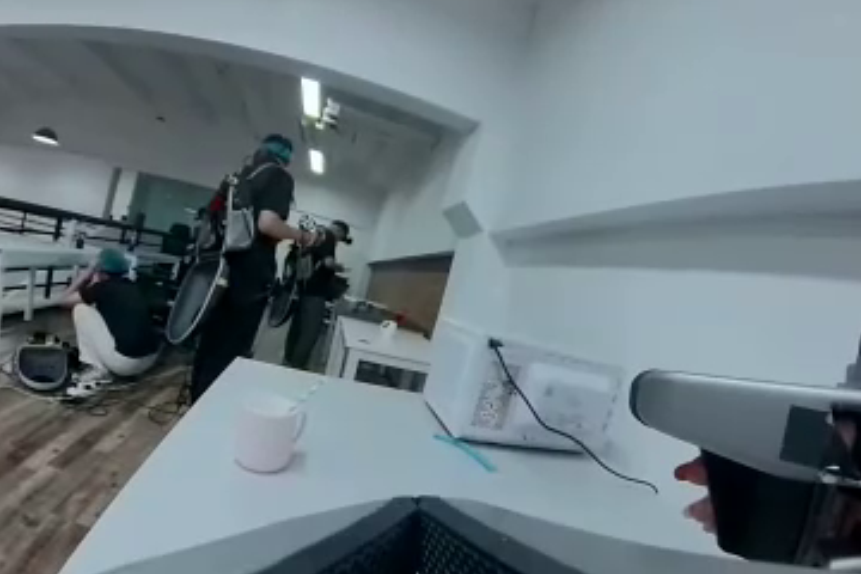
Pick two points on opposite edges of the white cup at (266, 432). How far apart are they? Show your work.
Real span ≈ 9.1 cm
Edges: (235, 425), (298, 440)
Apparent span = √((298 − 235)² + (440 − 425)²) = 65 px
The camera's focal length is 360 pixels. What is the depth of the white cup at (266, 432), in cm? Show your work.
Depth = focal length × real span / apparent span = 360 × 9.1 / 65 = 50.4 cm
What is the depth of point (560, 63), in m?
1.552
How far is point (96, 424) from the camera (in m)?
1.501
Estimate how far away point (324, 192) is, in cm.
548.4
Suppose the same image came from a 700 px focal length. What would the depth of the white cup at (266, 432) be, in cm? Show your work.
Depth = focal length × real span / apparent span = 700 × 9.1 / 65 = 98.0 cm
